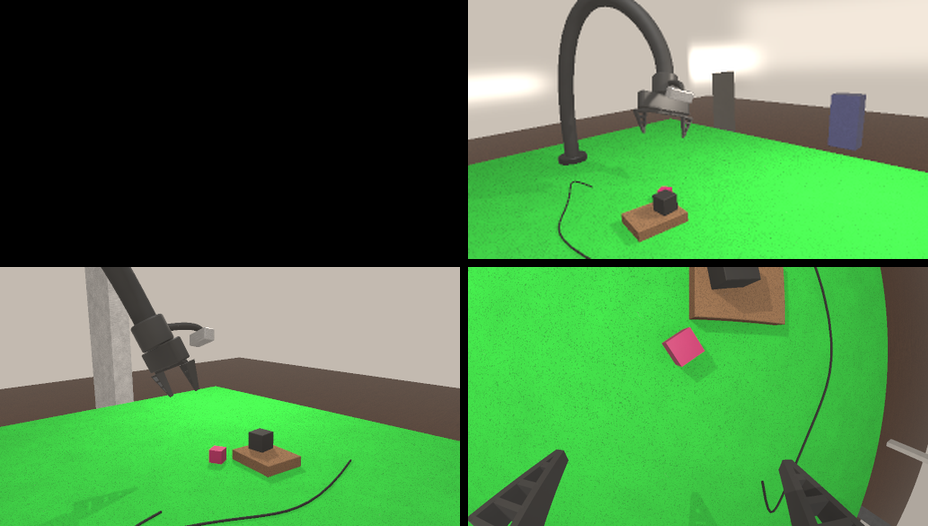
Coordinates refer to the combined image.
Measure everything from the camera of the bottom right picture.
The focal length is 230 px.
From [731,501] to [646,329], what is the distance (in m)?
0.245

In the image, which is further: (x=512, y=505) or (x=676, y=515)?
(x=676, y=515)

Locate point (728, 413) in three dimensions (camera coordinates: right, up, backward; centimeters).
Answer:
(3.5, -1.9, -25.7)

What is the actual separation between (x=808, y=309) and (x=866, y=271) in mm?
204

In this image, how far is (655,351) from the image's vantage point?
0.217 metres

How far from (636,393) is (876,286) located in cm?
47.2

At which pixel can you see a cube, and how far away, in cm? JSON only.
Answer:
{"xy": [683, 347], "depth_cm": 19.9}

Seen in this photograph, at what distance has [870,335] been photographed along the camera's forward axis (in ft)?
1.049

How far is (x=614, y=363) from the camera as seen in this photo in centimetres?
20.7

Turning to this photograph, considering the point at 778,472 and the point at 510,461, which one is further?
the point at 778,472

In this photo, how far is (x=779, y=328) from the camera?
0.255 metres

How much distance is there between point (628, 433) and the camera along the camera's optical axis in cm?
22.6

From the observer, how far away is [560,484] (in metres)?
0.212

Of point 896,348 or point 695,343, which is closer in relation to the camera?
point 695,343

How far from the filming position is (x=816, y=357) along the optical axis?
11.17 inches

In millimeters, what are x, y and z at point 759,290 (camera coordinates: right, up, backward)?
(66, 112, -215)

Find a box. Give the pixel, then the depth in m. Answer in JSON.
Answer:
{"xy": [739, 300], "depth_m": 0.210}

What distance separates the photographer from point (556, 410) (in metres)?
0.197

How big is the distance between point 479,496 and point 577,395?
0.217 meters
